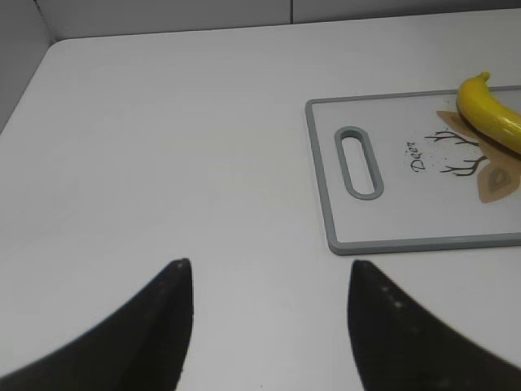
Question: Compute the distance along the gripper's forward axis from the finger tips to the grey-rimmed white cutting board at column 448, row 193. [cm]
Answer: 28.4 cm

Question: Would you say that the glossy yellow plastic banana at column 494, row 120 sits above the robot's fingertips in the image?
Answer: yes

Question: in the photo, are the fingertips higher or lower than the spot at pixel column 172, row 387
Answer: higher

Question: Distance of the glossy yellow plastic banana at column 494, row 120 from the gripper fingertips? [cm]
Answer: 41.9 cm

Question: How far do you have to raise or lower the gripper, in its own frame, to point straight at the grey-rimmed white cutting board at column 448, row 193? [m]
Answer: 0.082 m down

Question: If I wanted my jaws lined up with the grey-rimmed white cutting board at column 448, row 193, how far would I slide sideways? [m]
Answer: 0.187 m to the right

